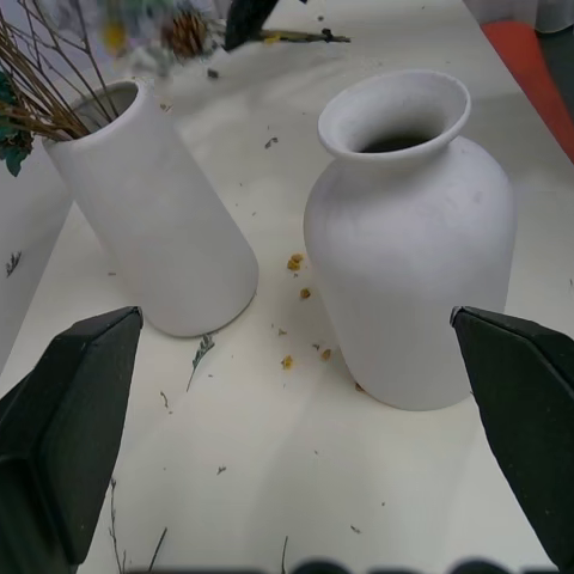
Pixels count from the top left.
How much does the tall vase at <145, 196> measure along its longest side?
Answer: 14.2 cm
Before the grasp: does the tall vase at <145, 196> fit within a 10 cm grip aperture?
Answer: yes
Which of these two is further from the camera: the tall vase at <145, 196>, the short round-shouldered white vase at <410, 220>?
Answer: the tall vase
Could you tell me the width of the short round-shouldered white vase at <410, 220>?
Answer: 7.1 cm
